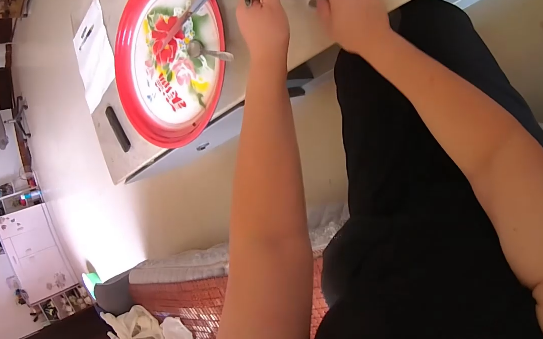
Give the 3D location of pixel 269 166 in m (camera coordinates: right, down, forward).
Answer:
(-0.002, -0.003, 0.323)

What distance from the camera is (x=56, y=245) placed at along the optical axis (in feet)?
11.80

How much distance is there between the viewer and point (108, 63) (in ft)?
2.56

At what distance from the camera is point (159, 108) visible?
688 mm

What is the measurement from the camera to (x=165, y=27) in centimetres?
60.1

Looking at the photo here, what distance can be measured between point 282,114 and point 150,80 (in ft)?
1.56

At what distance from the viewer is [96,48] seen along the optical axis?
2.620ft

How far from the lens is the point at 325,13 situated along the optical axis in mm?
370

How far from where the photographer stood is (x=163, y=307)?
109.4 centimetres

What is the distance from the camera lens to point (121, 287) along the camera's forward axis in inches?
49.83

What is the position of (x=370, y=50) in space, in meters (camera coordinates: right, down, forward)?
(0.120, -0.142, 0.343)

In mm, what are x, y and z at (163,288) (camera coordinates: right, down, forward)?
(-408, 461, 1073)

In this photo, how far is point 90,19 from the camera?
795mm

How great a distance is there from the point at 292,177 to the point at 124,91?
565 mm
